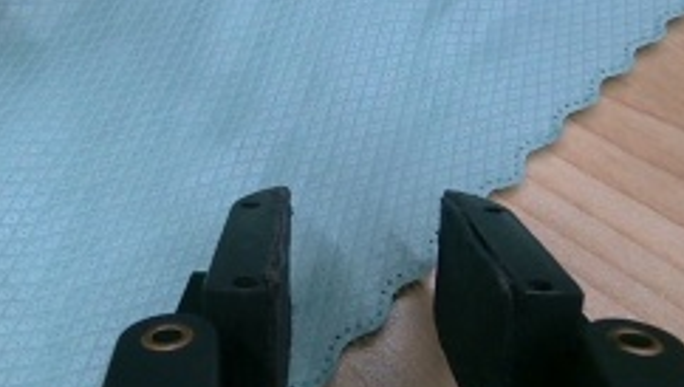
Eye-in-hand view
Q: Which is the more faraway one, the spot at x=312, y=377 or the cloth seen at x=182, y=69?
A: cloth seen at x=182, y=69
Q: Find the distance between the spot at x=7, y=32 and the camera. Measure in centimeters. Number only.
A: 13.8
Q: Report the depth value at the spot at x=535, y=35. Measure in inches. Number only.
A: 5.8
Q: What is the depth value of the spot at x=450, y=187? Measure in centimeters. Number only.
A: 12.3
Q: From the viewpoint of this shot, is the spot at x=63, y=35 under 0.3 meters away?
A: Yes.
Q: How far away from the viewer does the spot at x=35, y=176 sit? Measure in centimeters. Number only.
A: 12.0
